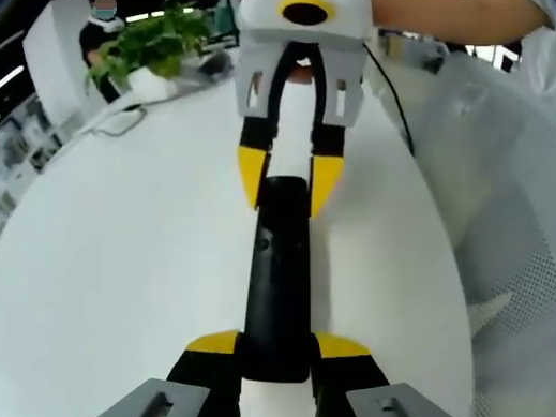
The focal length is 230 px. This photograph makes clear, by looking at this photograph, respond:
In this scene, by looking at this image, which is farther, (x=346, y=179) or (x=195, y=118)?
(x=195, y=118)

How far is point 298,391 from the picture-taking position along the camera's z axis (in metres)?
0.114

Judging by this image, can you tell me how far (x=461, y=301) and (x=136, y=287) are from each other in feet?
0.952

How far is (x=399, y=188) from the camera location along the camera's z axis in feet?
0.712

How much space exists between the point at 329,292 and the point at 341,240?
47mm

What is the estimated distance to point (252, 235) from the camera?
0.667ft

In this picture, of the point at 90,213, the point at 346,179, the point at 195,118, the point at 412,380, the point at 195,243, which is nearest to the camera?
the point at 412,380

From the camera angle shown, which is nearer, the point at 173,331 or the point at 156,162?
the point at 173,331

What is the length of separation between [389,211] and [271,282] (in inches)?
5.43

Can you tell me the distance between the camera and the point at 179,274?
0.184 m

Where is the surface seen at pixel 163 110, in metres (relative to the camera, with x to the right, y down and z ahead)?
(-0.299, -0.257, 0.501)

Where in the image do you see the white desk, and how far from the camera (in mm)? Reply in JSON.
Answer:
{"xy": [118, 264], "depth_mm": 198}

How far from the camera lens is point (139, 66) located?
0.412 metres

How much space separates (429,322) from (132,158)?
0.480m

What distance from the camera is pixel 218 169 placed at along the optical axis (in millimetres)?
278

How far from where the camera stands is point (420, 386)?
9.7 cm

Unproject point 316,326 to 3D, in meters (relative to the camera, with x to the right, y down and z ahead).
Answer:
(0.027, 0.083, 0.144)

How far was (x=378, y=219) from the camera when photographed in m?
0.196

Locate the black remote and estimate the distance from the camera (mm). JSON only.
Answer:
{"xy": [276, 285], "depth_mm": 125}
